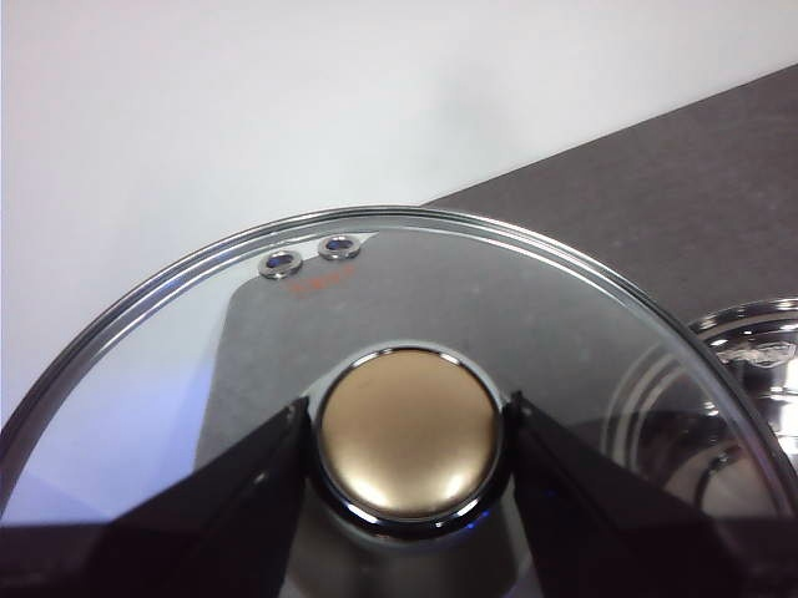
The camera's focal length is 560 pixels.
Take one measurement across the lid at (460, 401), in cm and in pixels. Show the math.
True size: about 20.5 cm
Opposite edges: (24, 401), (743, 401)
Apparent size = 743 - 24 = 719 px
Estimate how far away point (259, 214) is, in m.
0.810
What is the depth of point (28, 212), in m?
0.747
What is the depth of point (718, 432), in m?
0.160
